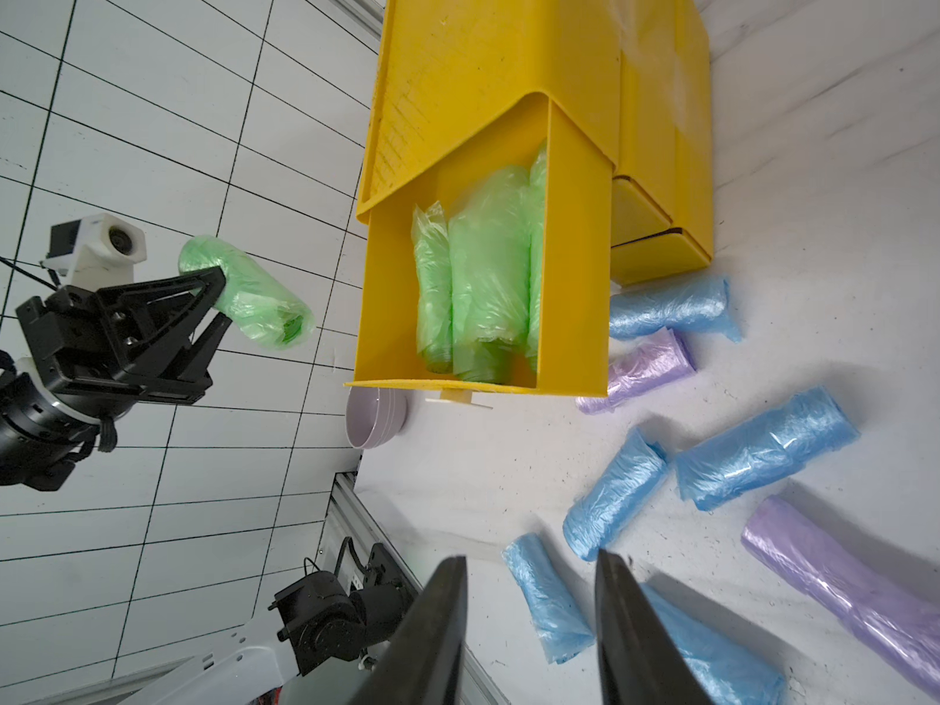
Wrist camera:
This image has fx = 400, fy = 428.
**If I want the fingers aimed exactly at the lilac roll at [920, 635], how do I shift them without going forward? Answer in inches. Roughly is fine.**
8 to the right, then 4 down

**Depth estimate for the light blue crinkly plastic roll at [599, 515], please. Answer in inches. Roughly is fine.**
13

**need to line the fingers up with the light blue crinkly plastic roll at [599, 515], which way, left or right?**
right

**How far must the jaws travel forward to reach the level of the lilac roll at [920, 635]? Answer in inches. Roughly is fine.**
2

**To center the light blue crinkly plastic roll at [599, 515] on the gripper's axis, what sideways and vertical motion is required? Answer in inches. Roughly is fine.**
2 to the right, then 7 down

